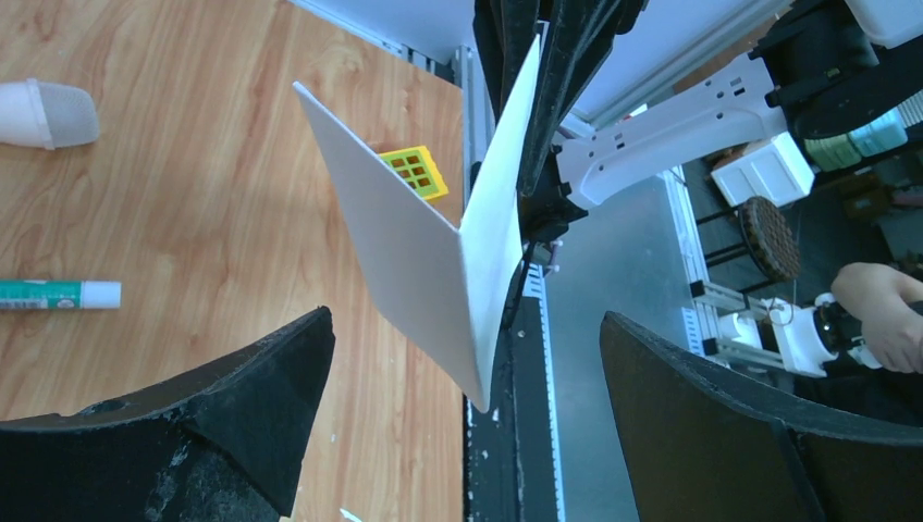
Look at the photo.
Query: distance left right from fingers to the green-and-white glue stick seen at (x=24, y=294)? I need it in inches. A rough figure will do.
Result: Left by 12 inches
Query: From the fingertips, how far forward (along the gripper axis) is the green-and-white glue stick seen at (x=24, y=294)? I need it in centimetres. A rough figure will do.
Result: ~10 centimetres
